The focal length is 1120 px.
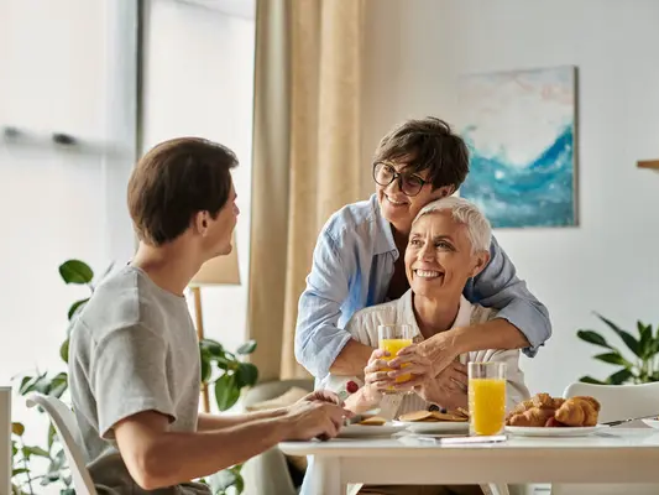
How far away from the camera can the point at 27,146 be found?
392 cm

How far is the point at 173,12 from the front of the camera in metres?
4.69

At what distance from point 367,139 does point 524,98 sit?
0.81m

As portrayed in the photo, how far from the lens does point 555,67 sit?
514 centimetres

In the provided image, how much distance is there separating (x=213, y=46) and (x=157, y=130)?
55 cm

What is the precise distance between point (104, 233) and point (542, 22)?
7.56 feet

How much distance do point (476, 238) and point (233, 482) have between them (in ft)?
6.00

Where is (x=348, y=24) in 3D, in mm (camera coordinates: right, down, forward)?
(88, -1065, 5333)

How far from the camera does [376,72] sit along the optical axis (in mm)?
5553

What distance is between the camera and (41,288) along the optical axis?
3934mm

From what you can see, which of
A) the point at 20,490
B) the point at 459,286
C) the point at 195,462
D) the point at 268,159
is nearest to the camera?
the point at 195,462

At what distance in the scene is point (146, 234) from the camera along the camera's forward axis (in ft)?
5.91

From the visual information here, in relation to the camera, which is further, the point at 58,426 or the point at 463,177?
the point at 463,177

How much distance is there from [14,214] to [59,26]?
73 cm

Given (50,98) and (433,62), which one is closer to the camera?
(50,98)

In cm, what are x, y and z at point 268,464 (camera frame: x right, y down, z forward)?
(-23, 81, 415)

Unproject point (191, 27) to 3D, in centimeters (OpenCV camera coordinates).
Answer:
(-59, -94, 478)

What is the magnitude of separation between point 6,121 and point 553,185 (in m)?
2.47

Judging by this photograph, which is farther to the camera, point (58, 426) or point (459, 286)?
point (459, 286)

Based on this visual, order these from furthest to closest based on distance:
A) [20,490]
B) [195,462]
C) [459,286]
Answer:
[20,490] > [459,286] > [195,462]

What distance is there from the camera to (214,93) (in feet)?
16.1

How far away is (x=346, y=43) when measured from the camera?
533cm

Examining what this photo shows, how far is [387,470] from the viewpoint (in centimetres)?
193
